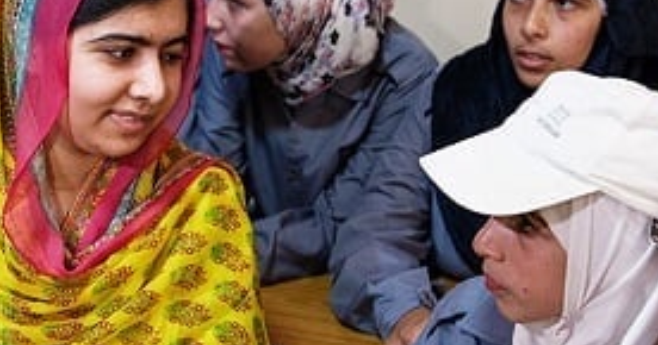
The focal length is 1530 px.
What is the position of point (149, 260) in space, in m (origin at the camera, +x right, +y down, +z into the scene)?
(-0.22, 0.11, 1.89)

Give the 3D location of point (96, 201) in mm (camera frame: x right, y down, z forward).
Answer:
(-293, 36, 1917)

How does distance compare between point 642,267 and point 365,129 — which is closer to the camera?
point 642,267

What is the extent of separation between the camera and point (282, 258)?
2.82 metres

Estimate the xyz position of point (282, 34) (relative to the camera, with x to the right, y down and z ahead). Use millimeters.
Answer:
(-88, -259, 2894)

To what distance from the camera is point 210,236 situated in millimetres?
1935

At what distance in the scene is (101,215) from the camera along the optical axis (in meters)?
1.90

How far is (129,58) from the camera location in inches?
74.2

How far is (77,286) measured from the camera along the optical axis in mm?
1860

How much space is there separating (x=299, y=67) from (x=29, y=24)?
1.10m

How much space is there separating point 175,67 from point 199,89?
1.14m

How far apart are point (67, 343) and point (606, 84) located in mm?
715

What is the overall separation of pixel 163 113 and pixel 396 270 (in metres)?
0.75

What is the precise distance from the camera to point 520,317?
5.62 feet

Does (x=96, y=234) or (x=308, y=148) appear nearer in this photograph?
(x=96, y=234)

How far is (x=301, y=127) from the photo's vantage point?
2.97 metres

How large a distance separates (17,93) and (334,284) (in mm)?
834

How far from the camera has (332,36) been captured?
115 inches

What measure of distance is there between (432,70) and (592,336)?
4.61 ft

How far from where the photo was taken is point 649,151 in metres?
1.63

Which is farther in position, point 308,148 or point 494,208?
point 308,148
